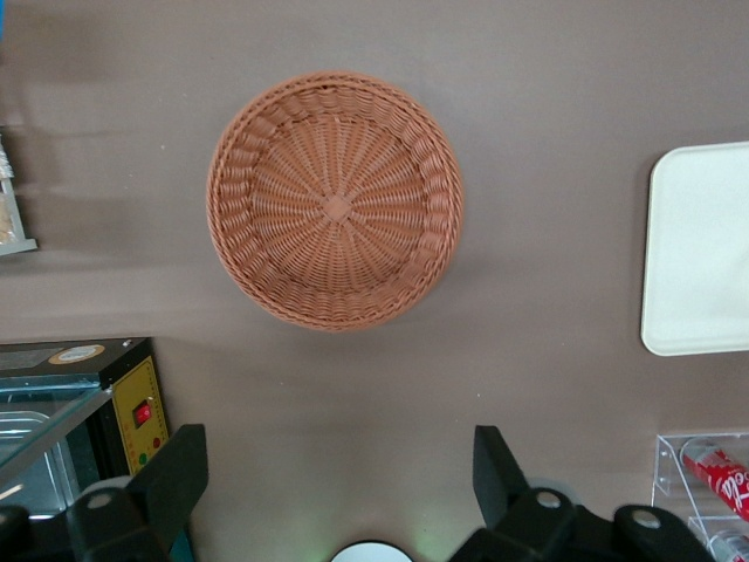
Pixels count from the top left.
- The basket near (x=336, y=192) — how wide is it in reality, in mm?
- 290 mm
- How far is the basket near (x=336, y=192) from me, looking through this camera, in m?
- 0.558 m
